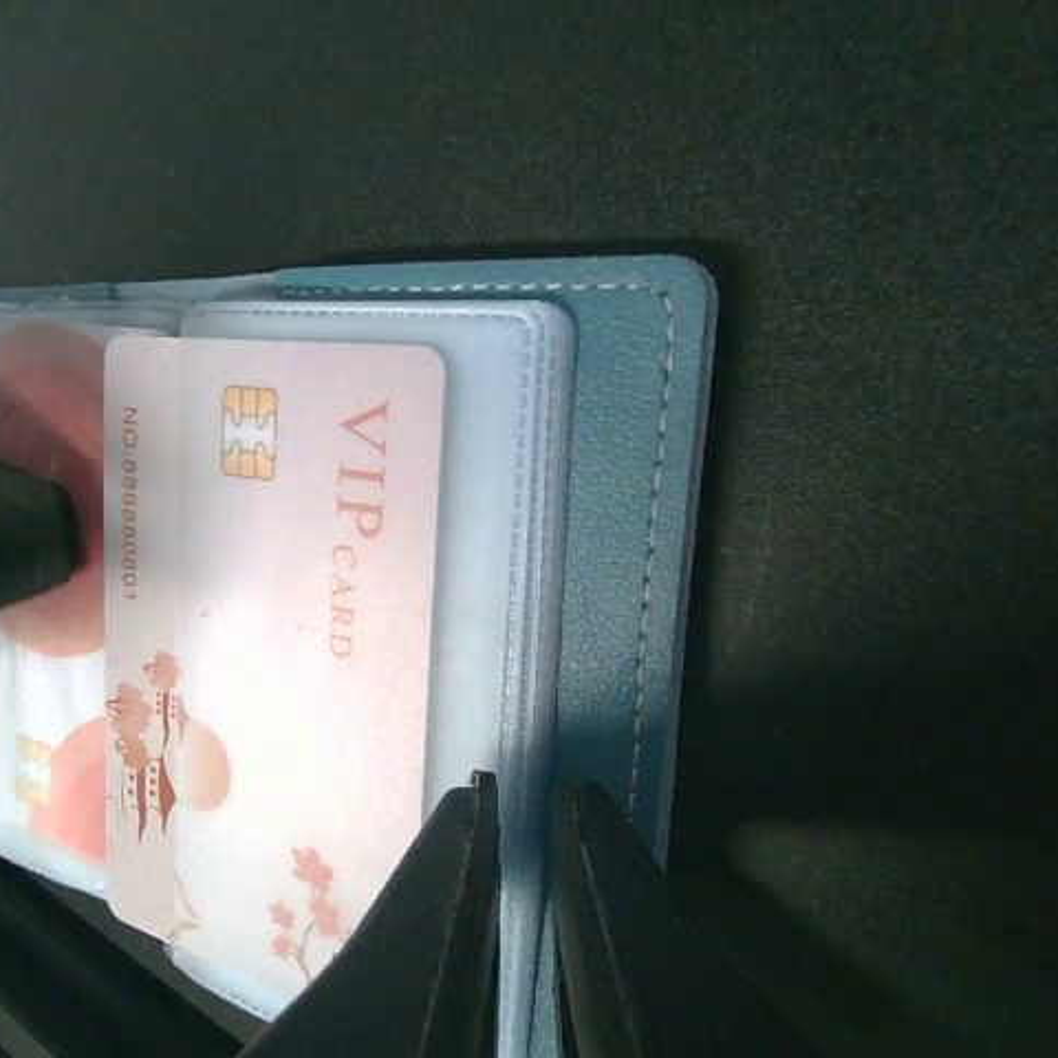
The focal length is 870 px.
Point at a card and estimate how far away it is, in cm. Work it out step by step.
Position in the image: (272, 463)
Opposite edges: (259, 976), (276, 342)
Size in pixels = √((276 - 259)² + (976 - 342)²) = 634 px
Physical size ≈ 8.5 cm
Depth = focal length × physical size / size in pixels = 870 × 8.5 / 634 = 11.7 cm
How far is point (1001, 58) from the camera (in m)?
0.074
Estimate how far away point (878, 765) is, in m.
0.083
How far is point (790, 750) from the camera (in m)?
0.088
